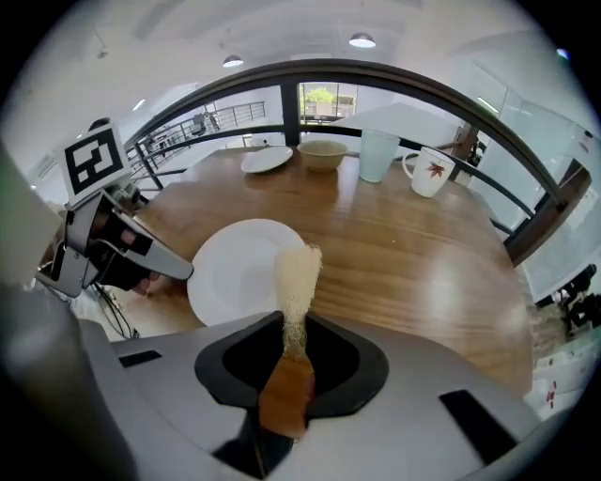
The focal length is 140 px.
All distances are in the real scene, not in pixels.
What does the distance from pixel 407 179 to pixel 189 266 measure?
47.3cm

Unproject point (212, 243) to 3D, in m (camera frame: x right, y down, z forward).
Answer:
(-0.122, 0.002, 0.183)

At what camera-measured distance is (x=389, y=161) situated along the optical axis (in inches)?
9.45

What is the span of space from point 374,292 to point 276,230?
0.14 meters

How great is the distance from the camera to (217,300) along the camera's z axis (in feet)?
0.46

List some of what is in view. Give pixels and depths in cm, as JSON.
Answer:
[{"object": "plate", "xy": [236, 273], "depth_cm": 16.2}, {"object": "sponge", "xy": [298, 277], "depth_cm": 11.7}]

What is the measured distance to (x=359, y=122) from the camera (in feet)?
3.94

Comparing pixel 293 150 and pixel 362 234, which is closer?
pixel 362 234

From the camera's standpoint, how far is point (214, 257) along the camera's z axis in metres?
0.17

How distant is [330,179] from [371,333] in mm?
291

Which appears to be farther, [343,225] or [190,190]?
[190,190]

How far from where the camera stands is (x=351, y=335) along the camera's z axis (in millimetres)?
66

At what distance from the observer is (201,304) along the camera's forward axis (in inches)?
5.21

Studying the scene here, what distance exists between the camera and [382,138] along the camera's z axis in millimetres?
215

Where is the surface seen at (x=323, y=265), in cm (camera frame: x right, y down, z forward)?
(2.9, 2.8, 16.9)

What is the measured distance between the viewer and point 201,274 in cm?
15.6

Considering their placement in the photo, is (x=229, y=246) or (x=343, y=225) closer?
(x=229, y=246)

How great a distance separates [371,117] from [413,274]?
1795 millimetres
